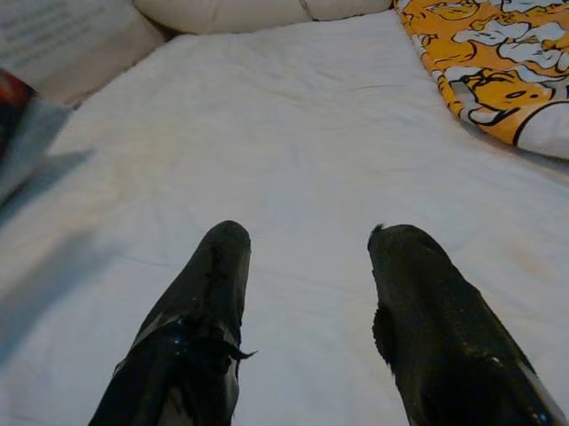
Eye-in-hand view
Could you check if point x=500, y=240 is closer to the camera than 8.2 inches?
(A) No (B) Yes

(A) No

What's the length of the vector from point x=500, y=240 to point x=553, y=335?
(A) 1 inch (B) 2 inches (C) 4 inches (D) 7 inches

(C) 4 inches

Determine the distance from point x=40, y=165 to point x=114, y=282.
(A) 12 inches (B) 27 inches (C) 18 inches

(A) 12 inches

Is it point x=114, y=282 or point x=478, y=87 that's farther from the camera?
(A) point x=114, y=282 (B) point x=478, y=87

(B) point x=478, y=87

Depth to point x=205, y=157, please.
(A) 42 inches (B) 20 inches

(B) 20 inches

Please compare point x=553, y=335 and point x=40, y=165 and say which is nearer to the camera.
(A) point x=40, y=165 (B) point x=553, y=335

(B) point x=553, y=335

